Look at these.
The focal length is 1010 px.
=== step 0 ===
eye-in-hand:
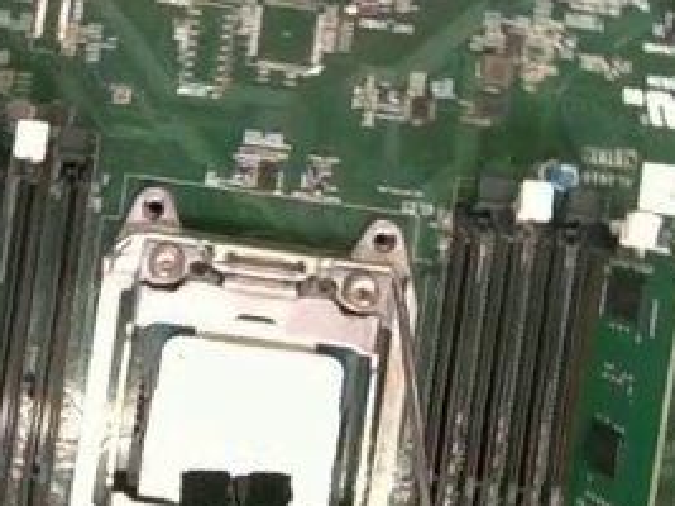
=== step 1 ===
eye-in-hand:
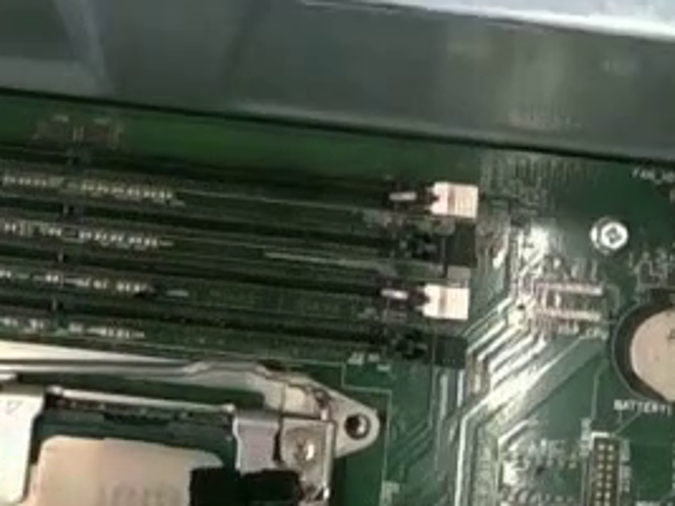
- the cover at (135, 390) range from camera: 8.4 inches
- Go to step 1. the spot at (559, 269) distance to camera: 9.1 inches
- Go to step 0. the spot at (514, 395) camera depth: 10.0 inches
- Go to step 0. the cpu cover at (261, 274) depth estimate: 9.4 inches
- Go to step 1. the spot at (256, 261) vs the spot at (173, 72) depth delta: 1.6 inches
